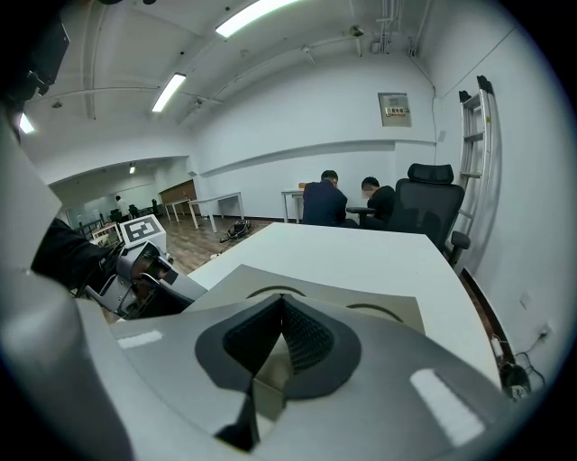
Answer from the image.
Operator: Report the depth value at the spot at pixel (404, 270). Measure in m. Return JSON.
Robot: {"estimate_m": 0.233}
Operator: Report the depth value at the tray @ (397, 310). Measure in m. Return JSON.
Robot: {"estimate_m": 0.101}
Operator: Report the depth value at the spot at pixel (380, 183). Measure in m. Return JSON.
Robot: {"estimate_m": 1.889}
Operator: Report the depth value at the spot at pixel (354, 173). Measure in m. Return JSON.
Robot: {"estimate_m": 2.040}
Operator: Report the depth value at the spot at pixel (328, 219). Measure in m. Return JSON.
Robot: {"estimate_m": 1.199}
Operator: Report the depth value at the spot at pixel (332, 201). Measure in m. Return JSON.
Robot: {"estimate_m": 1.186}
